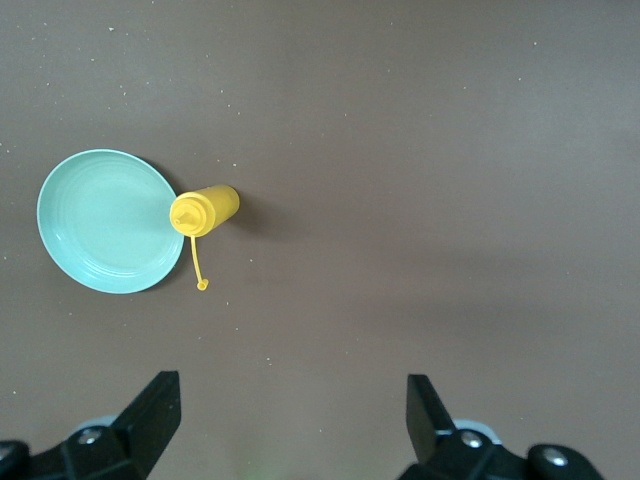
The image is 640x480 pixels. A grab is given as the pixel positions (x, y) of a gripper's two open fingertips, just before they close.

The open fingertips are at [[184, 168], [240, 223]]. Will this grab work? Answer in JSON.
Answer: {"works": false, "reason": "slips"}

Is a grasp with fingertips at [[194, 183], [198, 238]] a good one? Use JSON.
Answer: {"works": true}

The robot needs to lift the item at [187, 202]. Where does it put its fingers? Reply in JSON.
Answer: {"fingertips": [[183, 183], [213, 239]]}

